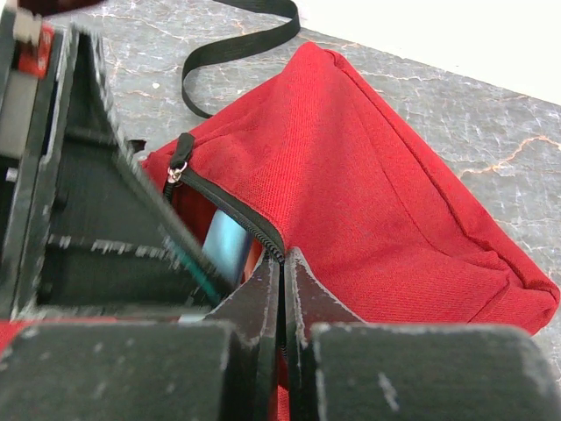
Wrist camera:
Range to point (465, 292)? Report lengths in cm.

Point (465, 292) sits about 29.3 cm away.

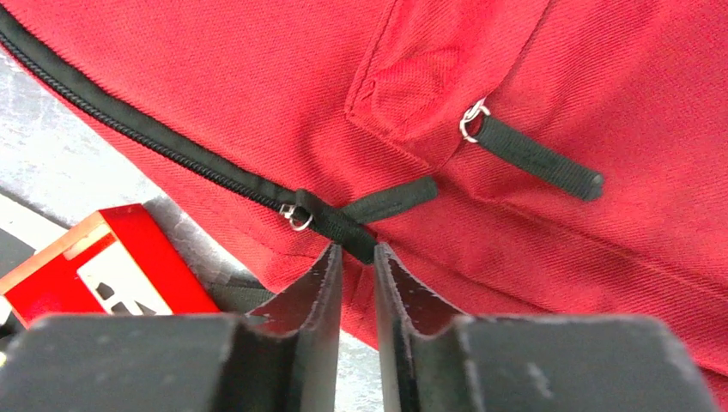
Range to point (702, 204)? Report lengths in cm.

Point (702, 204) sits about 11.8 cm away.

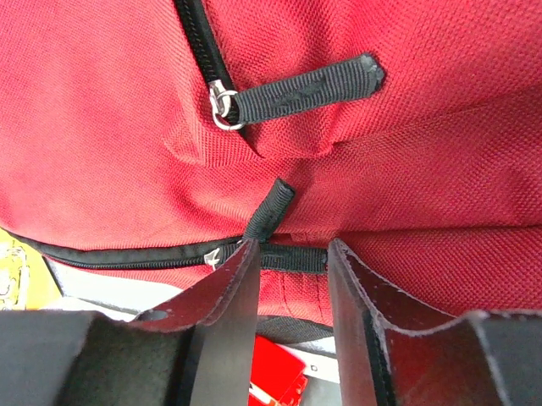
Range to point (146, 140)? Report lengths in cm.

Point (146, 140) sits about 17.0 cm away.

